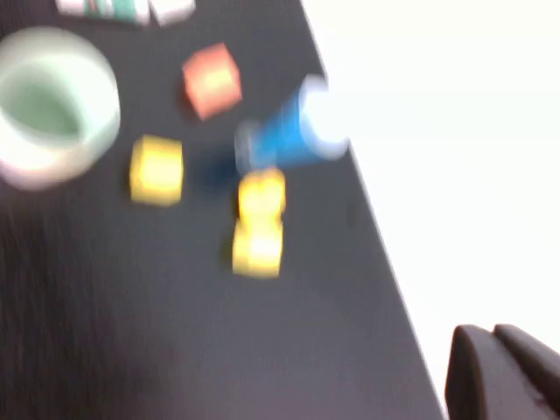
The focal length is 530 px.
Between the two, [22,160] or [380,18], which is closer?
[22,160]

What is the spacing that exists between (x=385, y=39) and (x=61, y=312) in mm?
510

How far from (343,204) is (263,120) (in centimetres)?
13.7

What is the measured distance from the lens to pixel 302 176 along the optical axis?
0.595 meters

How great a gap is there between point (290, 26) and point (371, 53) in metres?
0.119

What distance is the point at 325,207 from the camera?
609mm

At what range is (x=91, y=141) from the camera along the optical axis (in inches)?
18.74

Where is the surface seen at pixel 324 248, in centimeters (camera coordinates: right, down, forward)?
(5.8, 3.7, 60.0)

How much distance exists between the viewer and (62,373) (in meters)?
0.431

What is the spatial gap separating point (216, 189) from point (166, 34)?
0.165 metres

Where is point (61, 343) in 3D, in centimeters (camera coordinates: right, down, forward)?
(-17.2, 10.4, 43.4)

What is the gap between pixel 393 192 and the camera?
2.180ft

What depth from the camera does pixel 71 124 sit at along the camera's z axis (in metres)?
0.468

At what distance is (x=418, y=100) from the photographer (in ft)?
2.280

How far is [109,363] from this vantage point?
0.453 m

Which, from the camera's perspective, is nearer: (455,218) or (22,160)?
(22,160)

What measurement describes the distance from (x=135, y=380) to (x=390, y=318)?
0.317 m

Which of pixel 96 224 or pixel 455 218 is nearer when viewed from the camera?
pixel 96 224

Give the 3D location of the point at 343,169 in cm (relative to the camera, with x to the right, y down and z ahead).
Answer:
(8.4, -5.6, 62.9)

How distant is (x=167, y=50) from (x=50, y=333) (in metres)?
0.294

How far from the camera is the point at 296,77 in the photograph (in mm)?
617
